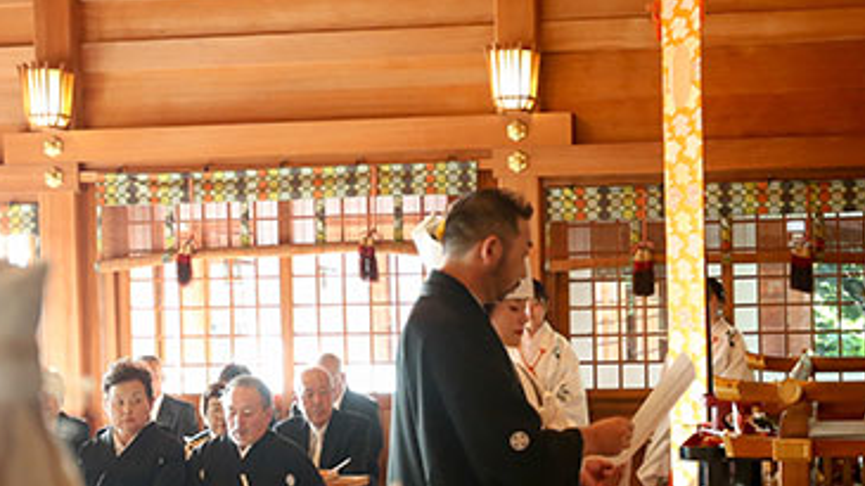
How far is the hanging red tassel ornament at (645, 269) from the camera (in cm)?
926.6
